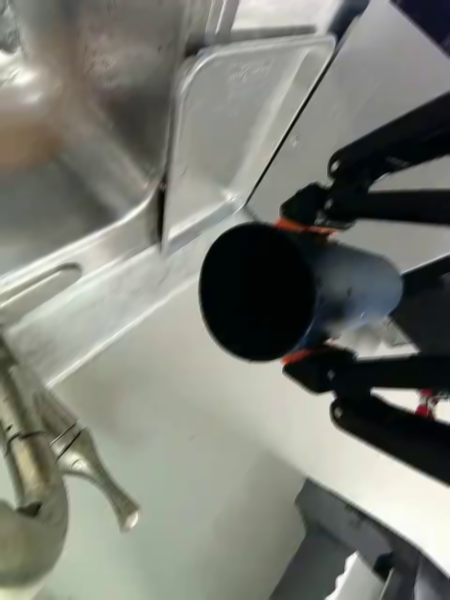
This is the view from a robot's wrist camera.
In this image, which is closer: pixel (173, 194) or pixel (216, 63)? pixel (216, 63)
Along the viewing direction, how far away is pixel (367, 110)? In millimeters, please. 280 millimetres
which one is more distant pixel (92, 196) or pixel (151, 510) pixel (151, 510)
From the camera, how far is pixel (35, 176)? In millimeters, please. 265 millimetres
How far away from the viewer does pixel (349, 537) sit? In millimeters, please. 292 millimetres
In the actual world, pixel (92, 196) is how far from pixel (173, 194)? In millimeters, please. 101 millimetres
